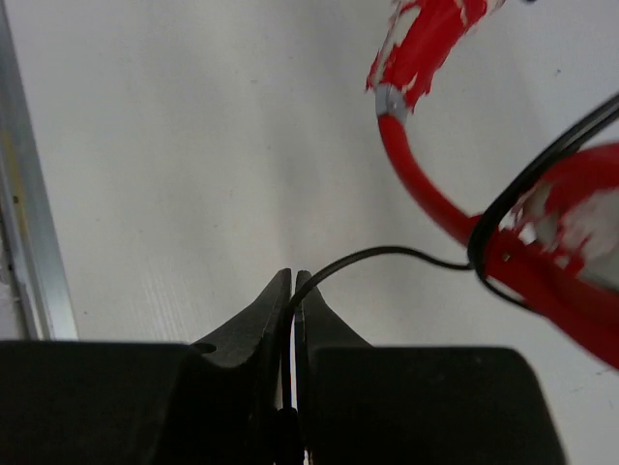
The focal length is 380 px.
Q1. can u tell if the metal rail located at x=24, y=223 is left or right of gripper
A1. The metal rail located at x=24, y=223? left.

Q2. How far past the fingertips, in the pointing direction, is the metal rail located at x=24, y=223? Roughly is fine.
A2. Roughly 13cm.

